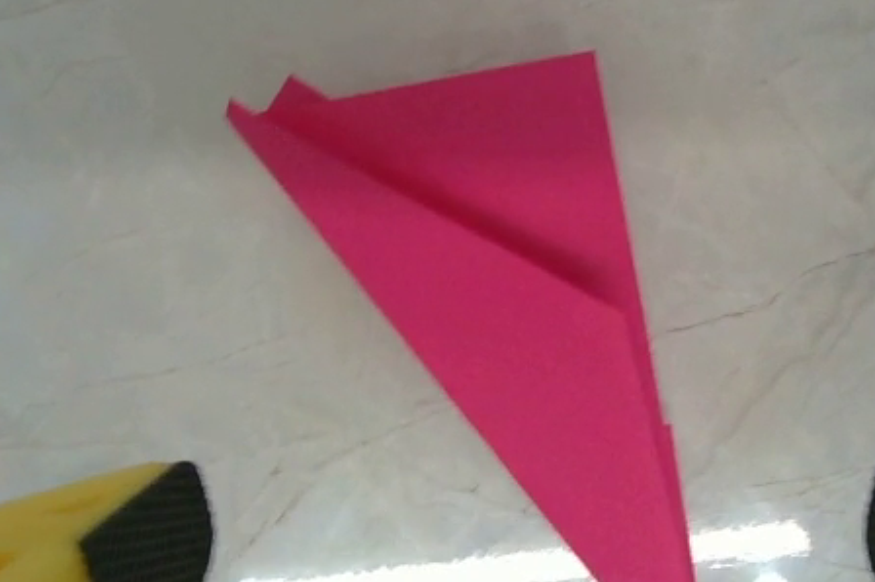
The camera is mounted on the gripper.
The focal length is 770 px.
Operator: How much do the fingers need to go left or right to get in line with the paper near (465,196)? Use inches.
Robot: Should be 0.7 in left.
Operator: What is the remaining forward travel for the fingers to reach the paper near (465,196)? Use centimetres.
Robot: 10.8 cm.
